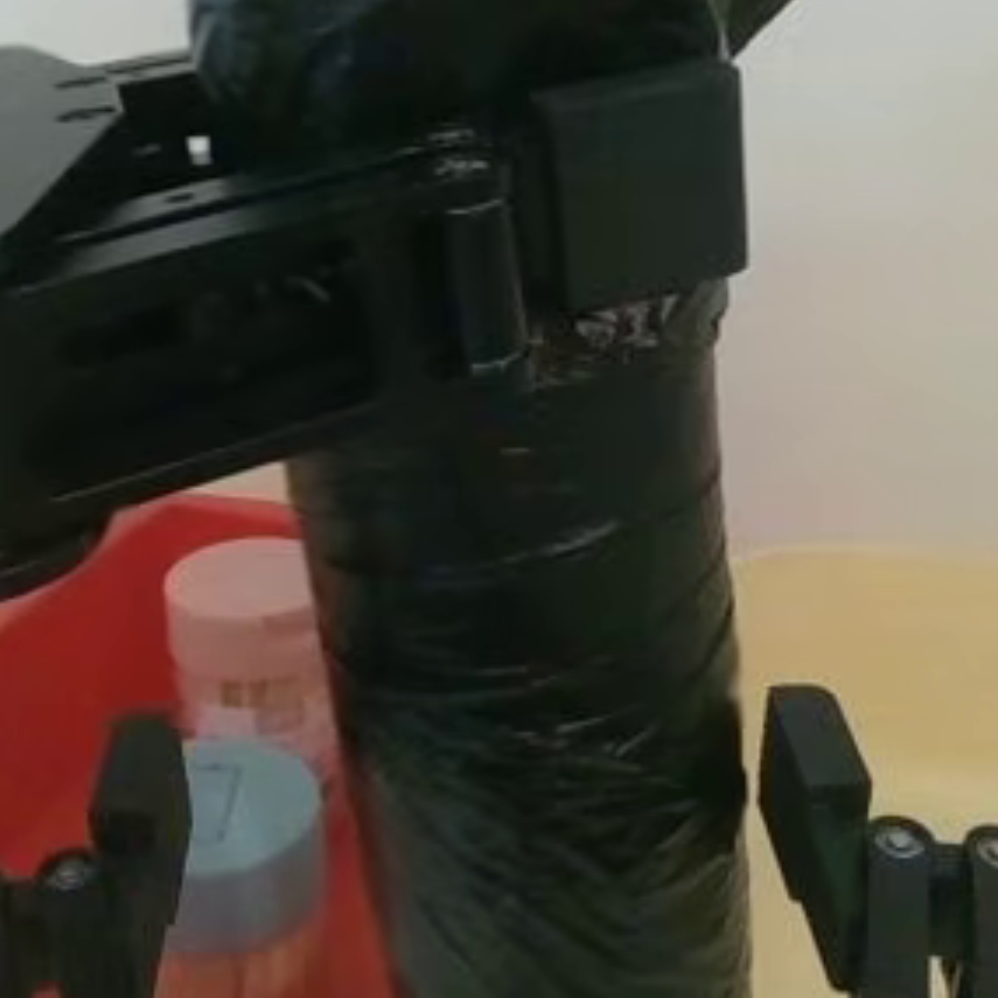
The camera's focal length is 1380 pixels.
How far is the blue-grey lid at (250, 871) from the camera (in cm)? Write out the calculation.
True size ≈ 4.5 cm
Opposite edges: (243, 950), (262, 744)
Size in the image = √((262 − 243)² + (950 − 744)²) = 207 px
Depth = focal length × true size ÷ size in the image = 1380 × 4.5 ÷ 207 = 30.0 cm
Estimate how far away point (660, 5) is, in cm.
12.7
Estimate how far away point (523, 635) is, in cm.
13.3
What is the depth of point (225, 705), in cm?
37.8
